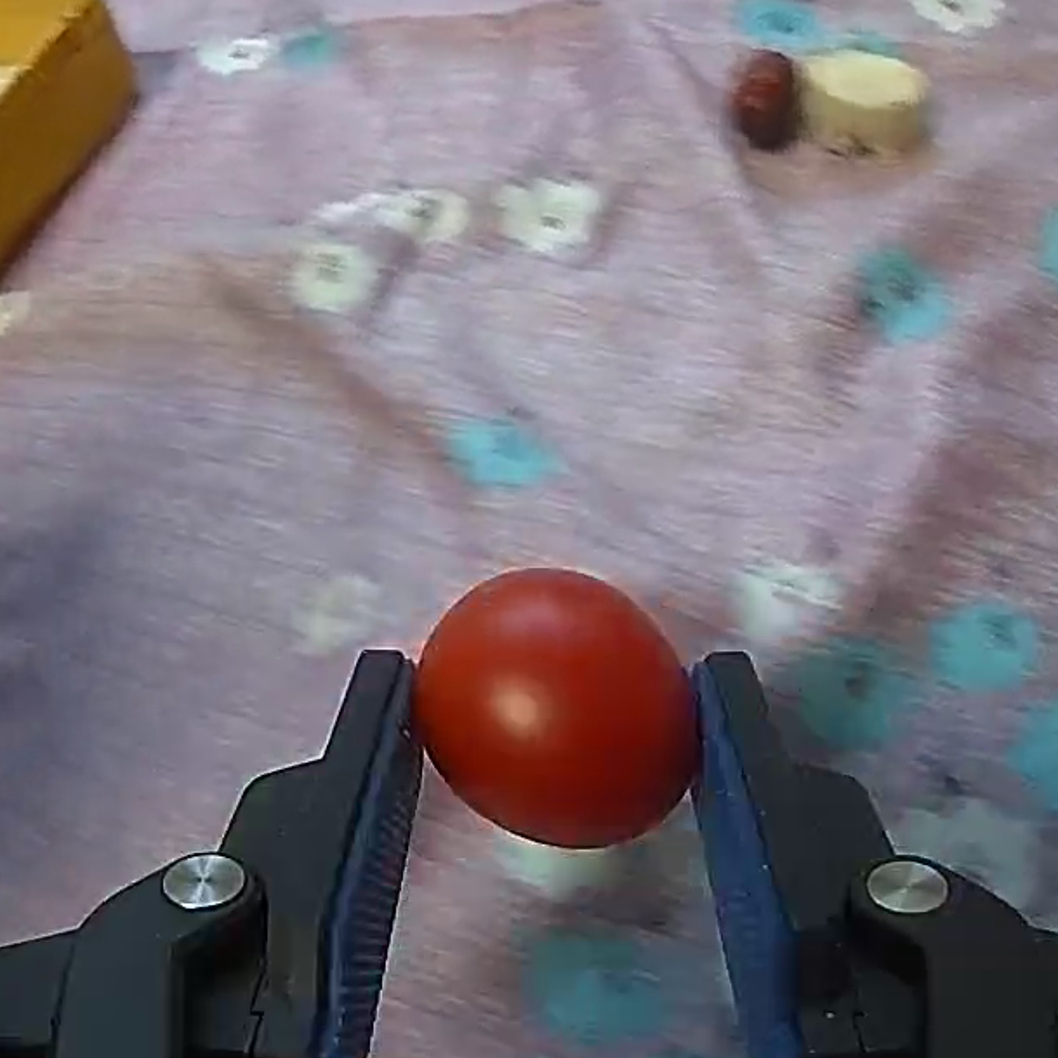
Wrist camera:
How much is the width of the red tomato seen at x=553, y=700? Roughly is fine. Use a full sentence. The physical width of the red tomato seen at x=553, y=700 comes out to 27 millimetres.
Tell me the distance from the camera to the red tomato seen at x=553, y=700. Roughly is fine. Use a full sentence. The red tomato seen at x=553, y=700 lies at roughly 103 millimetres from the camera.
